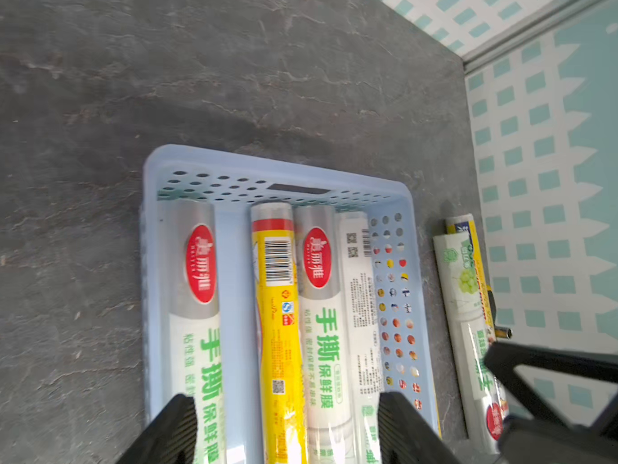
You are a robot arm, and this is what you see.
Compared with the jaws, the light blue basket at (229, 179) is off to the left.
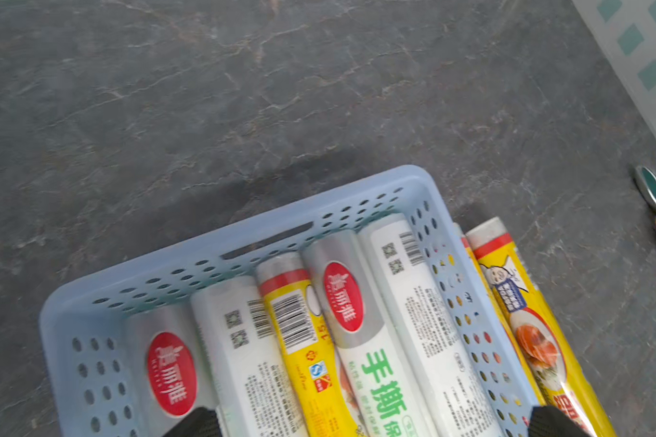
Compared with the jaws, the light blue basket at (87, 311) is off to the left.
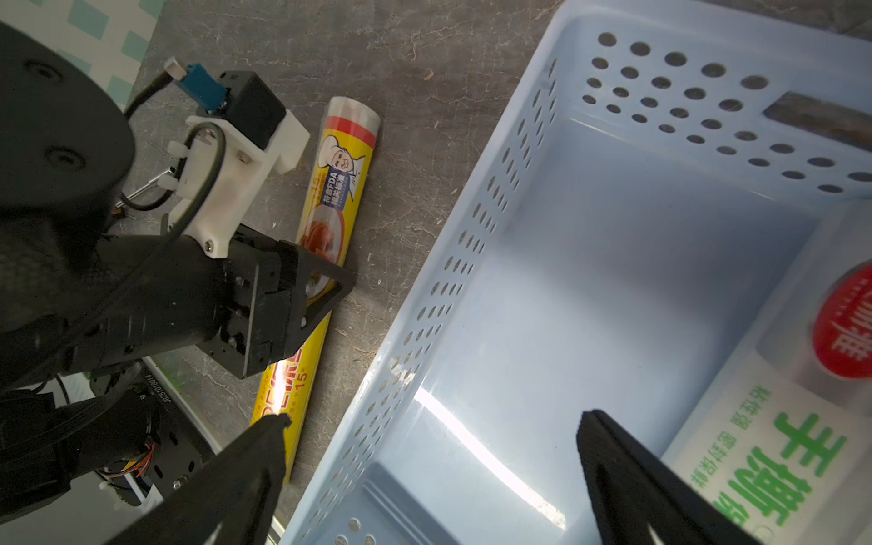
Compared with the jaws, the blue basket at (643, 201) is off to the right.
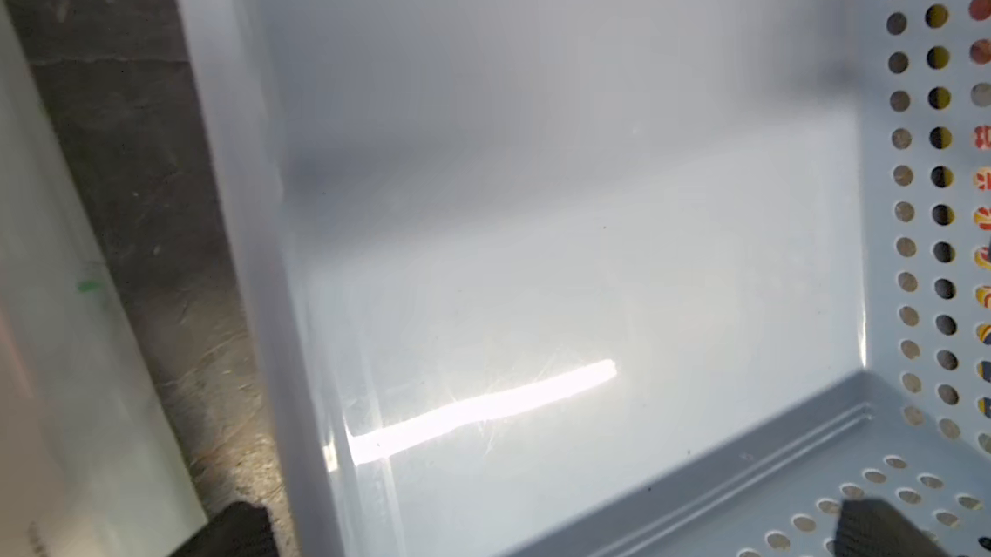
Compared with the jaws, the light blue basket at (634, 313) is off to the right.
